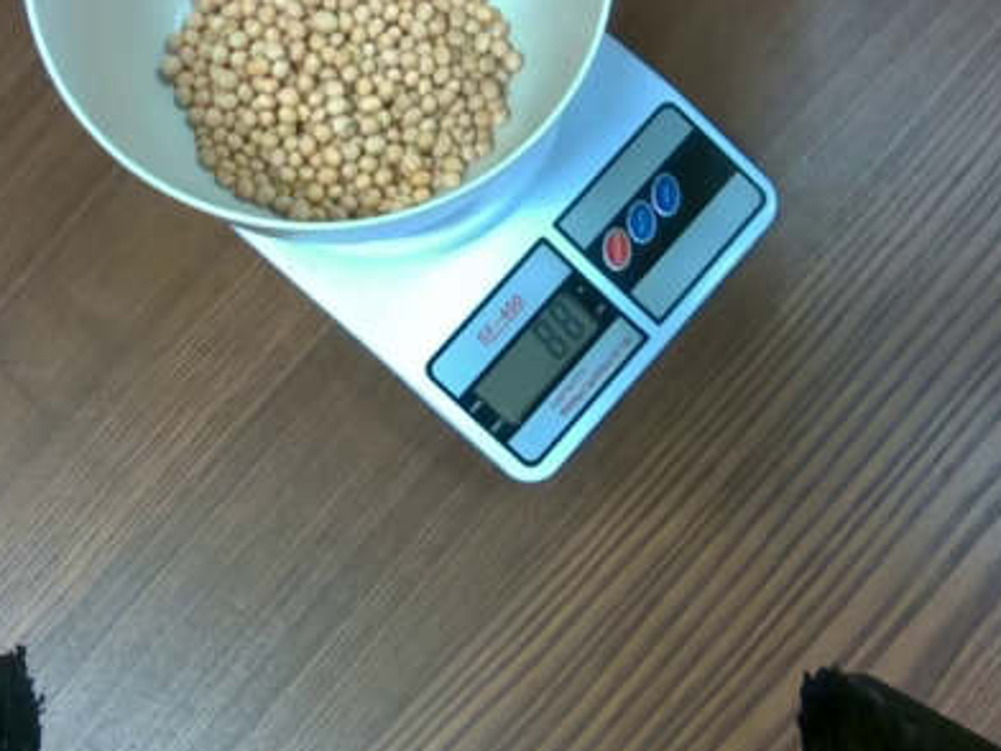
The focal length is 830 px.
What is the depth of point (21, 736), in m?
0.092
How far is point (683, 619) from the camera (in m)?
0.314
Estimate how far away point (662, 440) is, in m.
0.321
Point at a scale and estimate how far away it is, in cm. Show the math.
Position in the image: (517, 307)
Opposite edges: (386, 363), (651, 69)
Size in the image = sqrt((651 - 386)^2 + (363 - 69)^2) = 396 px
True size: about 15.1 cm
Distance from the camera = focal length * true size / size in the image = 830 * 15.1 / 396 = 31.6 cm
